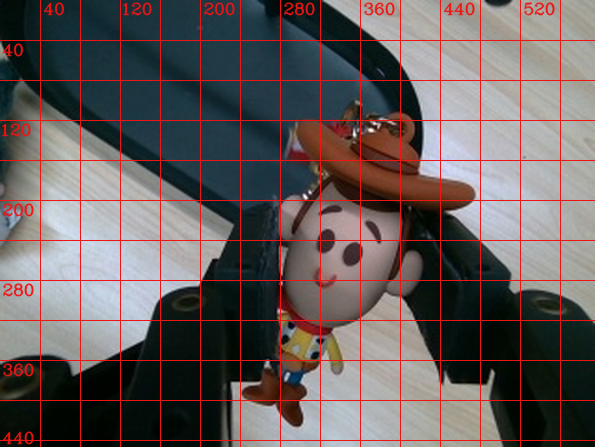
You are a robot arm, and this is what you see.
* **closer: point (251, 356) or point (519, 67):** Point (251, 356).
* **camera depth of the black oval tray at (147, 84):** 28.7 cm.
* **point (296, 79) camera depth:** 29.2 cm.
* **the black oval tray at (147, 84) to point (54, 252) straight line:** 13.4 cm.
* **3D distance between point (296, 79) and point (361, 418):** 25.1 cm.
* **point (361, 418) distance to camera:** 29.4 cm.
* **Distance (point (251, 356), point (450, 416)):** 27.9 cm.
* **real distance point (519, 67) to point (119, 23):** 29.6 cm.
